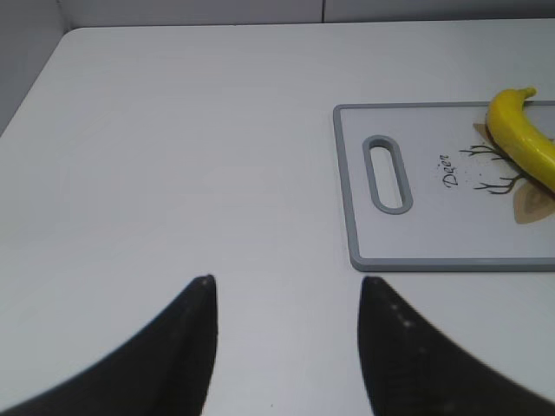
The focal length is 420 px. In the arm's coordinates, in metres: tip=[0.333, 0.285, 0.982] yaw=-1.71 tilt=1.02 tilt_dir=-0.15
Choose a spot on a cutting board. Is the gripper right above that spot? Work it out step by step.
Cutting board: at (447, 205)
Going straight down, the gripper lands: below the image
Gap right in the image ≈ 0.163 m
Gap up in the image ≈ 0.203 m
Image right, in the arm's axes = (cos(yaw), sin(yaw)) = (cos(-1.71), sin(-1.71)) = (-0.139, -0.990)
Image up, in the arm's axes = (-sin(yaw), cos(yaw)) = (0.990, -0.139)
Move = gap right · image right + gap up · image up = 0.163 · (-0.139, -0.990) + 0.203 · (0.990, -0.139) = (0.178, -0.190) m
Goal = tip + move = (0.333, 0.285) + (0.178, -0.190) = (0.511, 0.095) m
Distance to move = √(0.178² + (-0.190)²) = 0.260 m
Lined up (within 0.02 m)? 0.260 ≥ 0.02, so no
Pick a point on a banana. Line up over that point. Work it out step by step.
Banana: at (523, 142)
Going straight down, the gripper lands: below the image
Gap right in the image ≈ 0.240 m
Gap up in the image ≈ 0.258 m
Image right, in the arm's axes = (cos(yaw), sin(yaw)) = (cos(-1.71), sin(-1.71)) = (-0.139, -0.990)
Image up, in the arm's axes = (-sin(yaw), cos(yaw)) = (0.990, -0.139)
Move = gap right · image right + gap up · image up = 0.240 · (-0.139, -0.990) + 0.258 · (0.990, -0.139) = (0.222, -0.273) m
Goal = tip + move = (0.333, 0.285) + (0.222, -0.273) = (0.555, 0.012) m
Distance to move = √(0.222² + (-0.273)²) = 0.352 m
Already lined up (within 0.02 m)? 0.352 ≥ 0.02, so no
